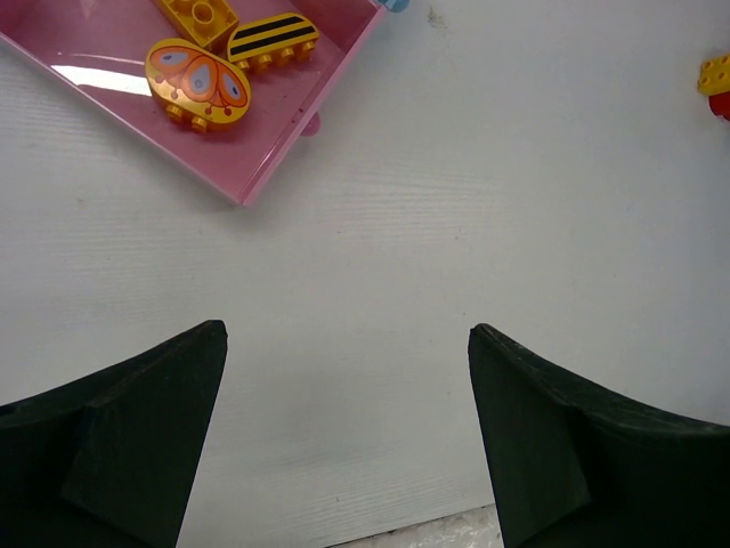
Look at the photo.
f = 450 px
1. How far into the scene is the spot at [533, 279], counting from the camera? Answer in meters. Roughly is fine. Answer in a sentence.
The distance between the lens and the spot at [533, 279] is 0.42 m.
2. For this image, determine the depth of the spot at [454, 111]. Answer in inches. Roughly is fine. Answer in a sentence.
Along the camera's viewing axis, the spot at [454, 111] is 15 in out.
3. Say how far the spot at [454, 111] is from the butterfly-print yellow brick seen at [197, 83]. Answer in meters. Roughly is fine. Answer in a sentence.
From the spot at [454, 111] to the butterfly-print yellow brick seen at [197, 83] it is 0.21 m.
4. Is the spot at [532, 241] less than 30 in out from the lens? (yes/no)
yes
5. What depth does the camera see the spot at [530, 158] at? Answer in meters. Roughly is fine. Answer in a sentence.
In this image, the depth of the spot at [530, 158] is roughly 0.40 m.
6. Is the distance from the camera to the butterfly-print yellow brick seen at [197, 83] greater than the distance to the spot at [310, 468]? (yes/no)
no
